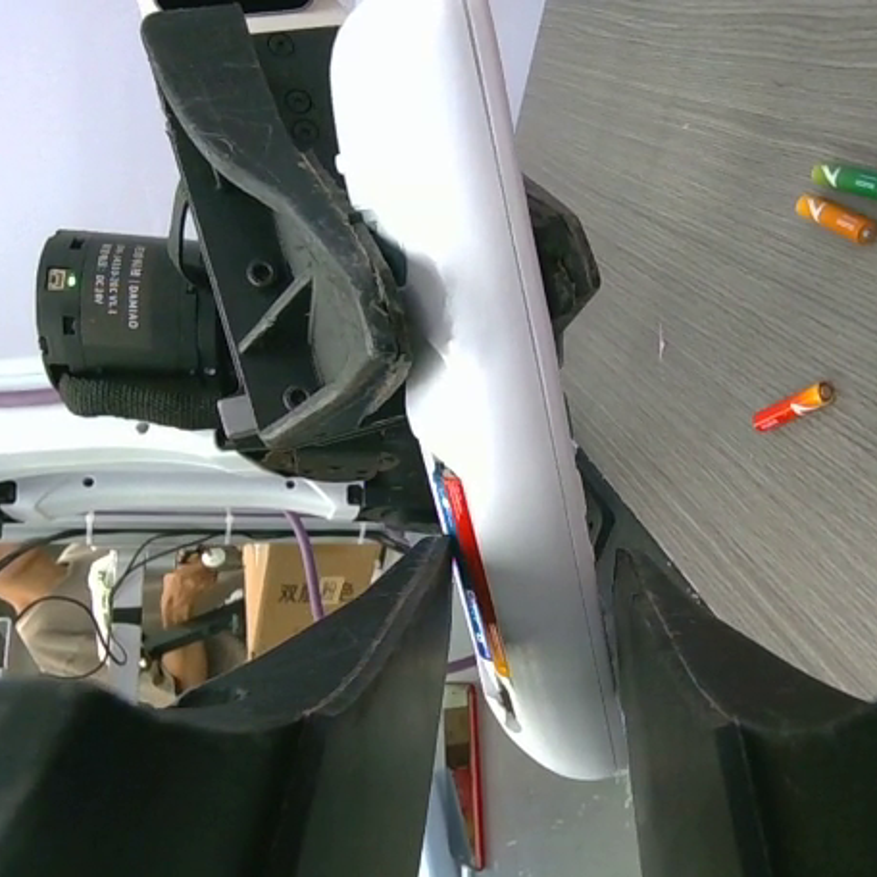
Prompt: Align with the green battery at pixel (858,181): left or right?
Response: Easy: right.

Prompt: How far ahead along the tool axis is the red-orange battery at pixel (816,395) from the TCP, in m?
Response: 0.148 m ahead.

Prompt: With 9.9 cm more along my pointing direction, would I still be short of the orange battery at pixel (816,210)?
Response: Yes.

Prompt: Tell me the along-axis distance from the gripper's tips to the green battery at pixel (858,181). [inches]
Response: The green battery at pixel (858,181): 8.0 in.

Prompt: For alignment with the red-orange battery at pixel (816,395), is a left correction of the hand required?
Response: No.

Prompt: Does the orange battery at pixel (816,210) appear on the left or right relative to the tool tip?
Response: Right, that's it.

